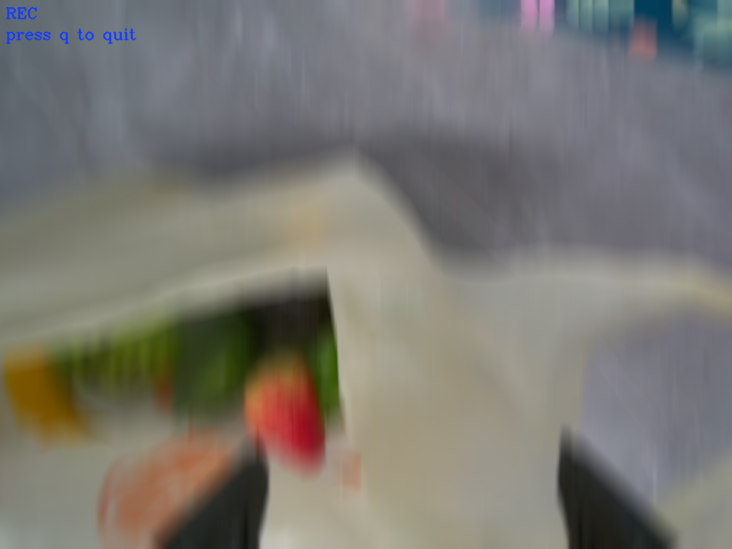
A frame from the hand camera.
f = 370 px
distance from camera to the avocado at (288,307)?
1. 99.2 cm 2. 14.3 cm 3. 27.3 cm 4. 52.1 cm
3
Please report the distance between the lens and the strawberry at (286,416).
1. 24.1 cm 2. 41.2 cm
1
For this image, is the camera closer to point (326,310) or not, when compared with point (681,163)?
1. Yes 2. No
1
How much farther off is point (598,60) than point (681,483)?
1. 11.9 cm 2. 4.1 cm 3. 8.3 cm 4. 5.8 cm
3
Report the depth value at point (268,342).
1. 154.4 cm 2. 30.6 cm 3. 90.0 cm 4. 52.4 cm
2
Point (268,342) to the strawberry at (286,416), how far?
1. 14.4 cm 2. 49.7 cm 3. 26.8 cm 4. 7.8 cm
4
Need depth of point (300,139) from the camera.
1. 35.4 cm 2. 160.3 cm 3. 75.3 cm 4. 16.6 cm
1
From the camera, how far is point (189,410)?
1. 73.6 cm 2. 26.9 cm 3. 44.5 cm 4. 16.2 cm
2
